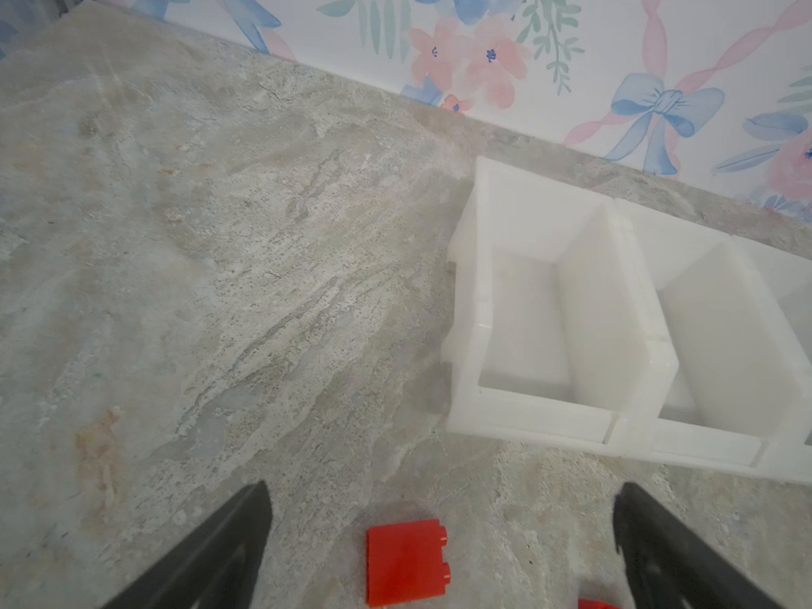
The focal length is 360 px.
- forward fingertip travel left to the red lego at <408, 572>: 4 cm
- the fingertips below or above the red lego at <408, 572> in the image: above
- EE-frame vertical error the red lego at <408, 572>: down: 11 cm
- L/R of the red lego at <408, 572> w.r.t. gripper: left
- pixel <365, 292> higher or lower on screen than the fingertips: higher
